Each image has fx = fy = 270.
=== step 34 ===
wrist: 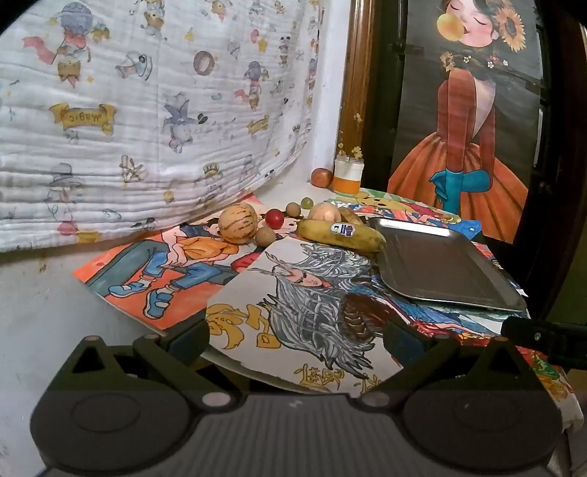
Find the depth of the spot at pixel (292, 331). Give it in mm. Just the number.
200
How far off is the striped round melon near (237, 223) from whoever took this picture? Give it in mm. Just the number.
329
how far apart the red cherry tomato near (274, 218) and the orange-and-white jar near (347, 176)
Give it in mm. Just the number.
396
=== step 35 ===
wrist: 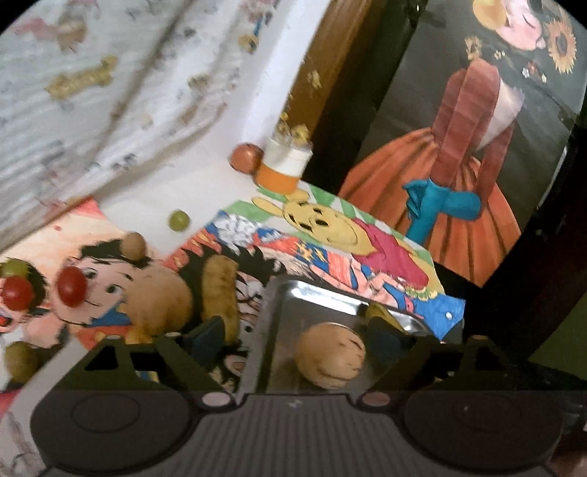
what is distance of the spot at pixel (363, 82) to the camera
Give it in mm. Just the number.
632
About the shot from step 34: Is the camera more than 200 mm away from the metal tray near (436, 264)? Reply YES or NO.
YES
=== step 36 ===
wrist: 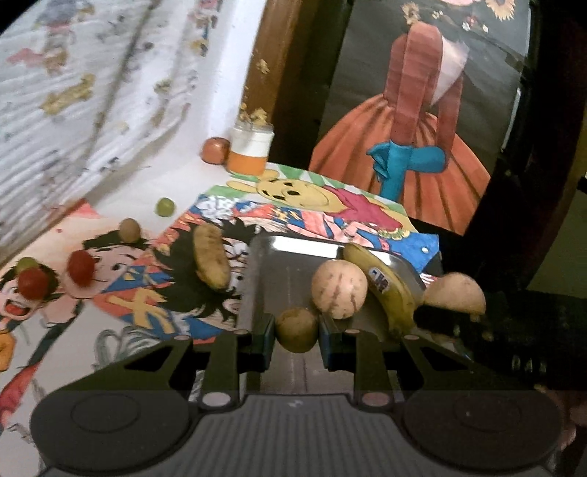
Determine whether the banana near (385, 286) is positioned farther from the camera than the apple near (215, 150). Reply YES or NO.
NO
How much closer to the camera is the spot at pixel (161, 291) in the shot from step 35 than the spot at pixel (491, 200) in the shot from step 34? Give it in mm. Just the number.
700
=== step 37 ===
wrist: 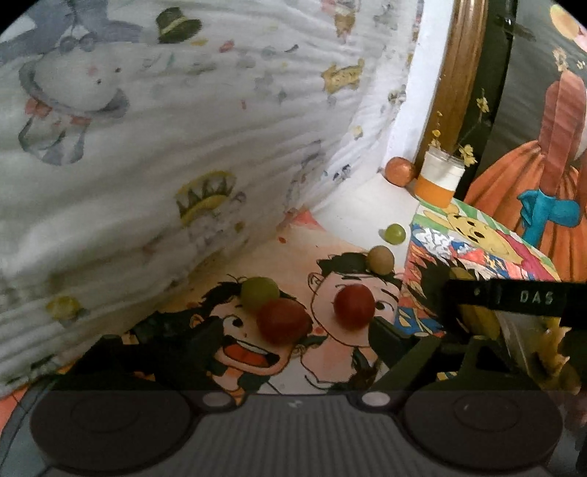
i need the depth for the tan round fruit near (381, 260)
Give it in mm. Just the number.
247
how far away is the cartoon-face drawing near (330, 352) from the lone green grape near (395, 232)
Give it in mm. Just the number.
190
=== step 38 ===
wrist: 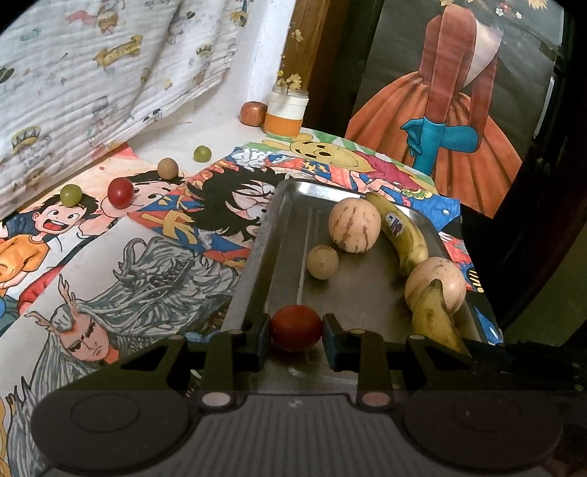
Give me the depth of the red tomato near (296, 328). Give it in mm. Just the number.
144
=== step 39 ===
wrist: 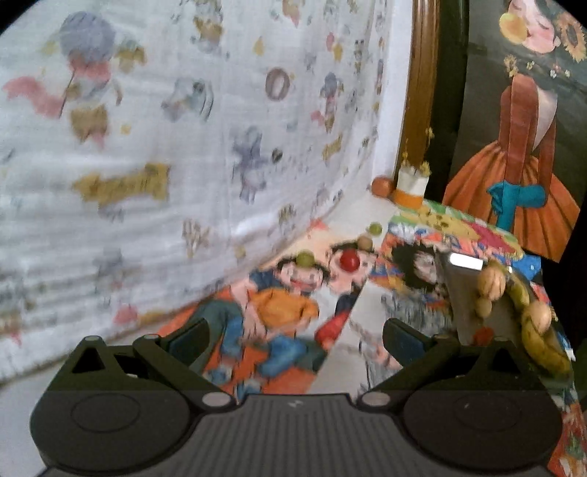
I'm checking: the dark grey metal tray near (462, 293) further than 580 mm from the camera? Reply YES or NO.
NO
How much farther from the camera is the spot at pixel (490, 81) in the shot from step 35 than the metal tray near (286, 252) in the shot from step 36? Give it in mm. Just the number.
184
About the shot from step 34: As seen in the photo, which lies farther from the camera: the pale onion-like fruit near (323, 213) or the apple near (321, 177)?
apple
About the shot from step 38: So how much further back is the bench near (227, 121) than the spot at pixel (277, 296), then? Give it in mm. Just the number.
360
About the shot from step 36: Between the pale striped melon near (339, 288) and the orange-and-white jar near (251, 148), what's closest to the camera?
pale striped melon
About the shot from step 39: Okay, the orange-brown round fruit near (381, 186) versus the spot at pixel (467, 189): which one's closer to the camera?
orange-brown round fruit near (381, 186)
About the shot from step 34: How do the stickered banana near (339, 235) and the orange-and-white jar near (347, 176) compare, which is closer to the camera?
stickered banana
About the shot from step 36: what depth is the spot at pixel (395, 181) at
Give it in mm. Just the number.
809
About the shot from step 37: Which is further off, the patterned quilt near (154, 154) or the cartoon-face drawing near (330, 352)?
cartoon-face drawing
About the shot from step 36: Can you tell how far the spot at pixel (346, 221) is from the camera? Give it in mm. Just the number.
399
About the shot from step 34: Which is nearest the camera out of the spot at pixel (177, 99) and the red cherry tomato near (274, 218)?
spot at pixel (177, 99)
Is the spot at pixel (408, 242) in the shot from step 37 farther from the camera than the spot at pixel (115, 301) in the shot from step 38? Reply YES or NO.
YES
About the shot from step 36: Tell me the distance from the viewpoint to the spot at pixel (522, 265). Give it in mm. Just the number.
646
